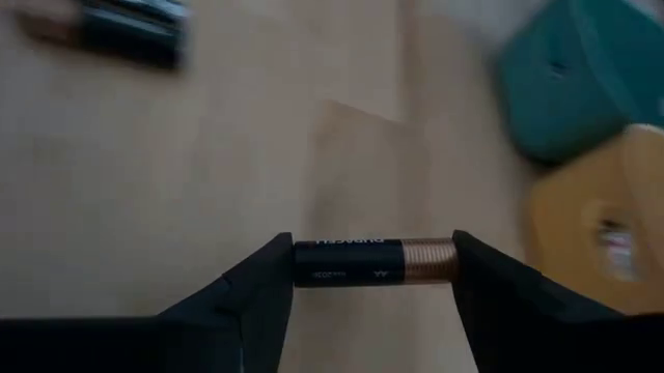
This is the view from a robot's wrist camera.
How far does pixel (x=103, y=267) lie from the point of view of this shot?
9.7 centimetres.
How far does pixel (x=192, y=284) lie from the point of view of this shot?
10.5 centimetres.
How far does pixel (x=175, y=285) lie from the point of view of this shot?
10.3 centimetres.
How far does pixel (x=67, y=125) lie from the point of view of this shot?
10.6 centimetres.
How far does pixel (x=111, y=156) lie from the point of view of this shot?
10.8 centimetres.
